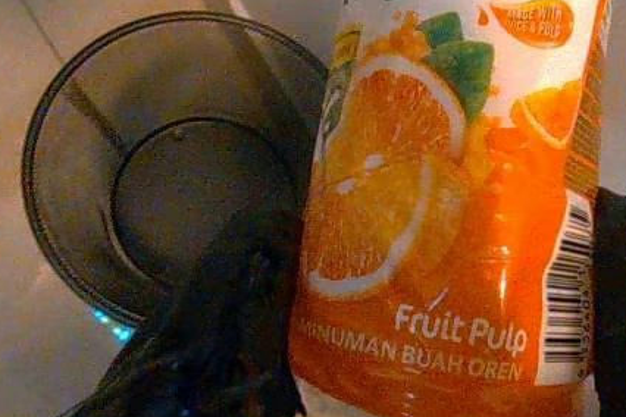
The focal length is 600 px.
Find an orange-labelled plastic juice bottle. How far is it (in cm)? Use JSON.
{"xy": [443, 313], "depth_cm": 7.3}
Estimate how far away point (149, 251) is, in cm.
63.3
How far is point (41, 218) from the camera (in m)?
0.45
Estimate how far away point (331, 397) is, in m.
0.08
